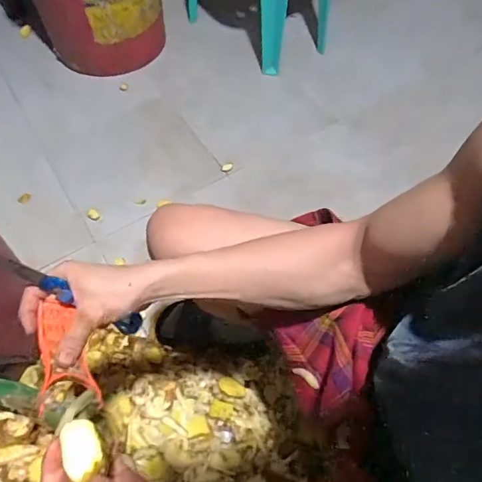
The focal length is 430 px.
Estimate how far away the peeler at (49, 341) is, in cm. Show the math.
Opposite edges: (50, 295), (40, 416)
True size ≈ 12.1 cm
Apparent size = √((50 - 40)² + (416 - 295)²) = 121 px
Depth = focal length · true size / apparent size = 430 · 12.1 / 121 = 43.0 cm
